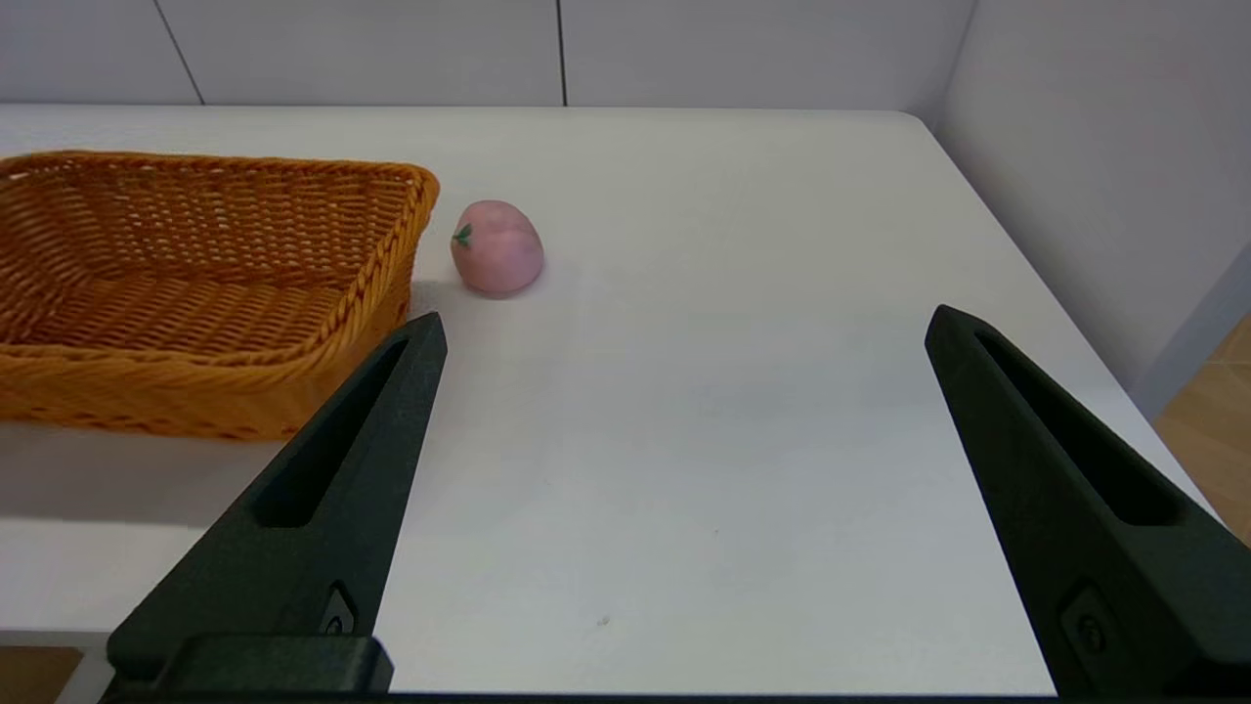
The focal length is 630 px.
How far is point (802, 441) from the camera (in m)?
0.325
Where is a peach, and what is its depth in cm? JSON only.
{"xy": [497, 250], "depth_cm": 40.2}
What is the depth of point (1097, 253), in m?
0.419
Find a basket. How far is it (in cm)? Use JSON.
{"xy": [371, 294], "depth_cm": 31.5}
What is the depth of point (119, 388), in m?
0.278
